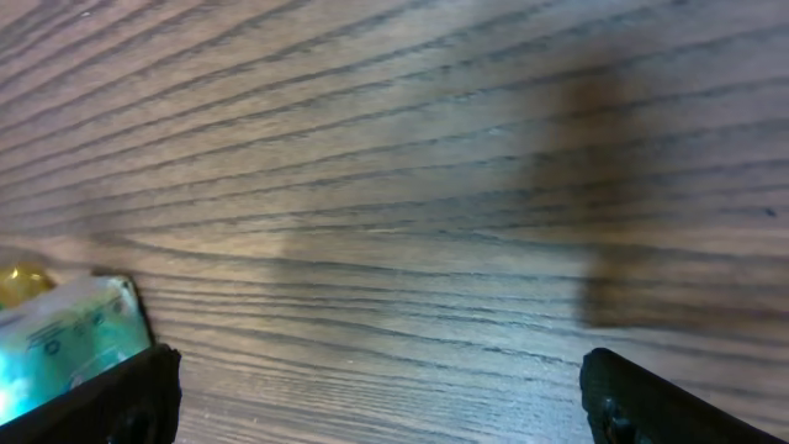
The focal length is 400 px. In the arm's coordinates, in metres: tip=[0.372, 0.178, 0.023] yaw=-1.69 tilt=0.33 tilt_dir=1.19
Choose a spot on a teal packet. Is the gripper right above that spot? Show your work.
Teal packet: pixel (75, 331)
Spot straight below the gripper: (421, 305)
Error right in the picture ≈ -0.118 m
Error up in the picture ≈ -0.020 m
Picture right, in the arm's axes = (cos(yaw), sin(yaw)) = (cos(-1.69), sin(-1.69)) = (-0.119, -0.993)
Picture up, in the arm's axes = (-sin(yaw), cos(yaw)) = (0.993, -0.119)
Move = error right × picture right + error up × picture up = -0.118 × (-0.119, -0.993) + (-0.020) × (0.993, -0.119) = (-0.006, 0.120) m
New position = tip + move = (0.372, 0.178) + (-0.006, 0.120) = (0.366, 0.298) m
Distance to move = √((-0.006)² + 0.120²) = 0.120 m
Lined up (within 0.02 m)? 0.120 ≥ 0.02, so no
